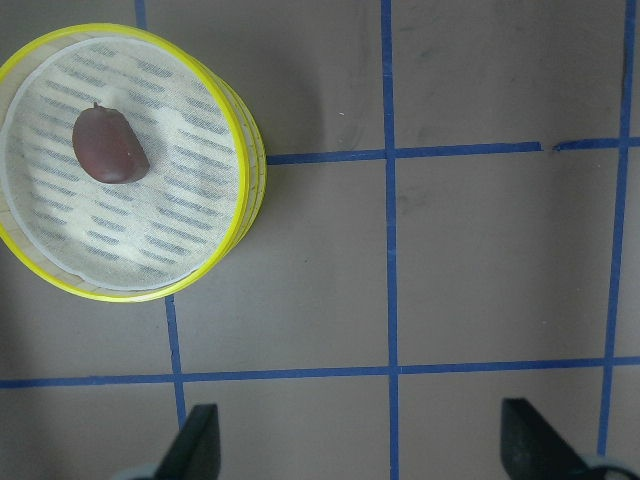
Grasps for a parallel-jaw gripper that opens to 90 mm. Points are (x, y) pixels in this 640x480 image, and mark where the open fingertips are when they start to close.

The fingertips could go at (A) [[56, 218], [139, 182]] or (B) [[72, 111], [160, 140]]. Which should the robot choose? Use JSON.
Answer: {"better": "B", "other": "slips"}

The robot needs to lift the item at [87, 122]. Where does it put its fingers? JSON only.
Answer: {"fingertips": [[75, 165], [152, 131]]}

